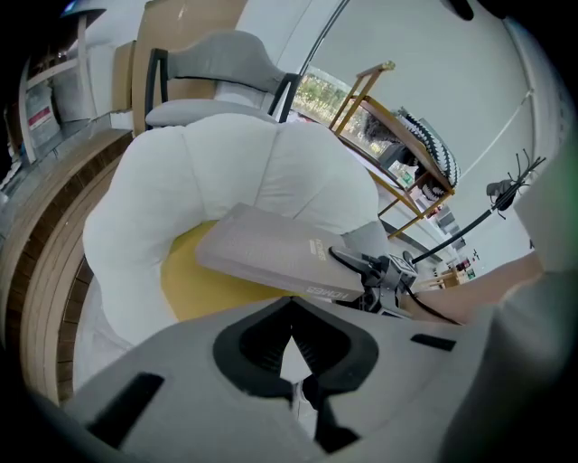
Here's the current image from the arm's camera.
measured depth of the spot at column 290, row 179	389 millimeters.
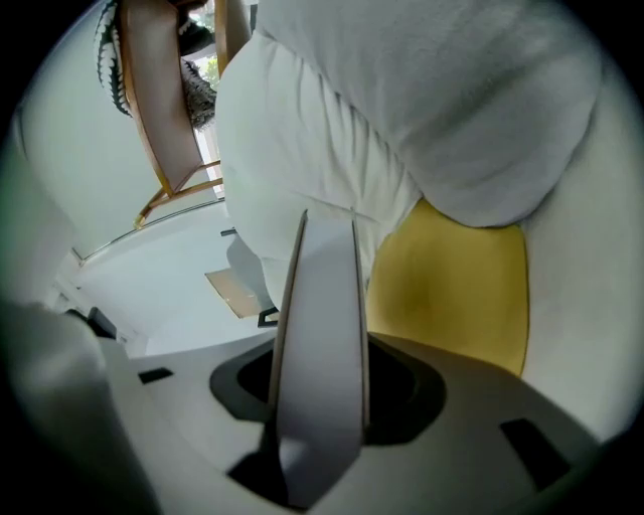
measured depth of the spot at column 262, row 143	171 millimeters.
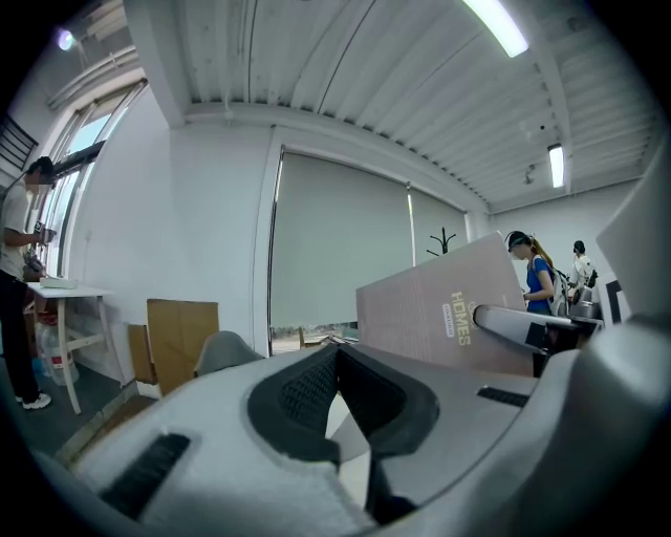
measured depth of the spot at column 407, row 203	1944 millimeters.
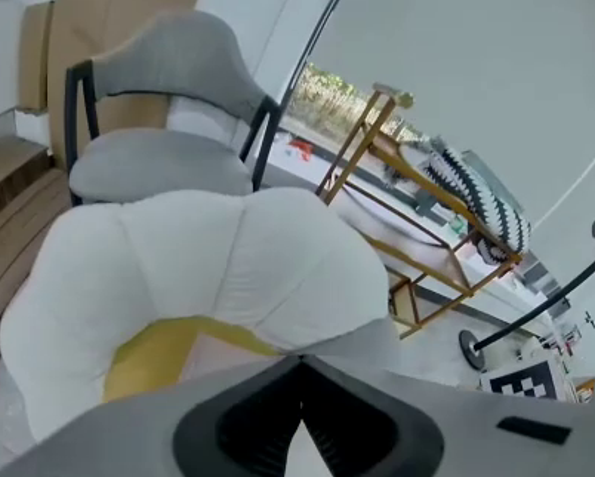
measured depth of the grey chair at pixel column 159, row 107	656 millimeters.
